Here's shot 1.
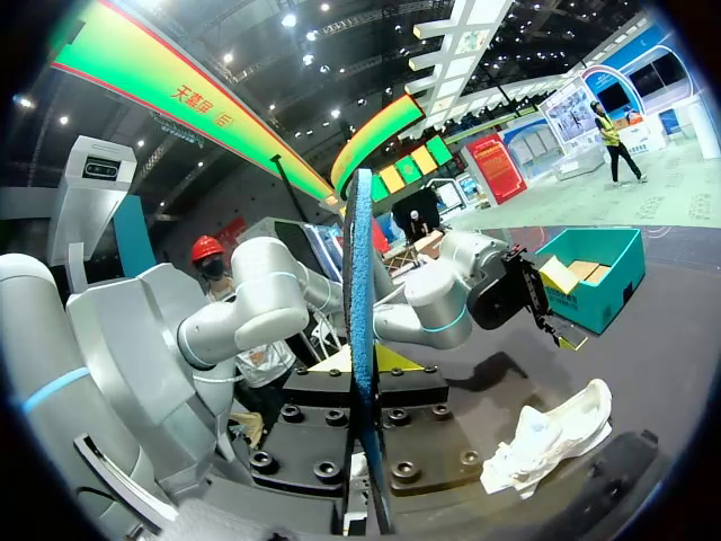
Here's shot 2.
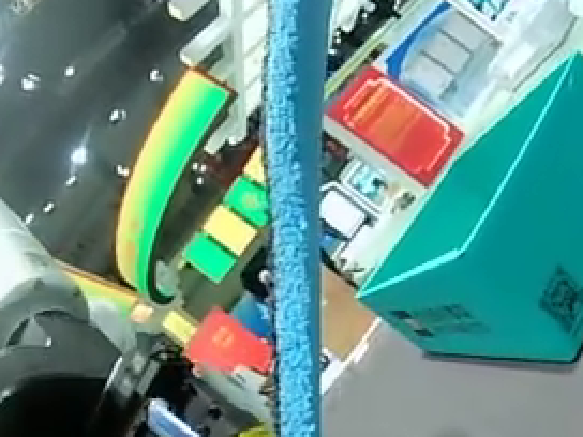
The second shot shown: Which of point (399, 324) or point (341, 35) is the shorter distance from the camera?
Point (399, 324)
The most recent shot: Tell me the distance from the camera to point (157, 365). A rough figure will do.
0.2 m
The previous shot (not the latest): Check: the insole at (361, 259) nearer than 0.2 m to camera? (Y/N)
Y
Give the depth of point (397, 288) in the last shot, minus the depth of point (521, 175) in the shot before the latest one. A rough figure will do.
-5.6 m
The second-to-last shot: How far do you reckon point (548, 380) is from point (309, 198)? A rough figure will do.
8.5 m
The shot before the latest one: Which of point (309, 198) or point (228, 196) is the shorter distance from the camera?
Point (228, 196)
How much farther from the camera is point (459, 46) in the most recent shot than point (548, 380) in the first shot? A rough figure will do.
7.0 m
